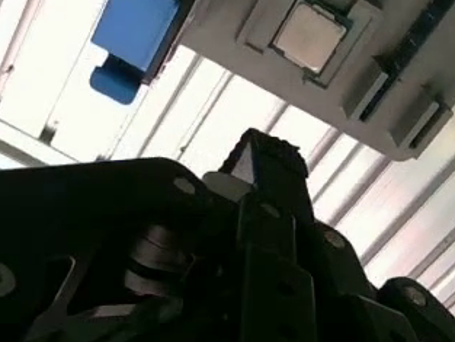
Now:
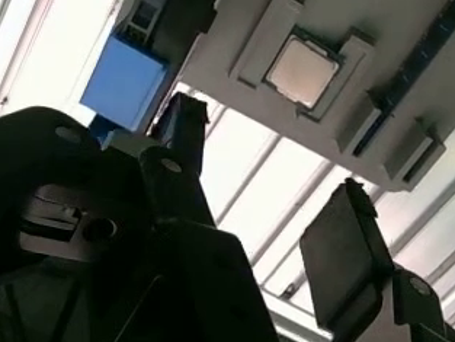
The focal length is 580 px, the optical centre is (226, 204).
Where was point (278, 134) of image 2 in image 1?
[284, 101]
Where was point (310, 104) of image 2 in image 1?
[317, 69]
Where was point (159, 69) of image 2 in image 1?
[171, 4]
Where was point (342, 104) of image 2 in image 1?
[349, 69]
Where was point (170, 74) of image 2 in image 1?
[182, 10]
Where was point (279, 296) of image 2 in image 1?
hidden
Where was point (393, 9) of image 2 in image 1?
out of view
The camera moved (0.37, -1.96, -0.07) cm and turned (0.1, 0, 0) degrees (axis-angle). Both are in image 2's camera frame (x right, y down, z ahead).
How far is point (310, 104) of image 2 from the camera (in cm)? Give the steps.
Same point in image 1: (317, 69)
Lens distortion: small
Corrected for the turn = (317, 69) rotated by (-0.1, 0, 0) degrees = (317, 70)
Parallax in y = 70 − 104 = -34 px
Pixels from centre = 70 − 204 = -134 px
Depth = (focal length × move down − pixels from centre × move ahead) ÷ parallax = (580 × (-1.96) − (-134) × (-0.07)) ÷ (-34) = (-1136.8 − 9.38) ÷ (-34) = -1146.18 ÷ (-34) = 33.7 cm
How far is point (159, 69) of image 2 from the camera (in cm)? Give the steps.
Same point in image 1: (171, 4)
Lens distortion: small
Corrected for the turn = (171, 4) rotated by (-0.1, 0, 0) degrees = (171, 5)
Parallax in y = 5 − 69 = -64 px
Pixels from centre = 5 − 204 = -199 px
Depth = (focal length × move down − pixels from centre × move ahead) ÷ parallax = (580 × (-1.96) − (-199) × (-0.07)) ÷ (-64) = (-1136.8 − 13.93) ÷ (-64) = -1150.73 ÷ (-64) = 18.0 cm
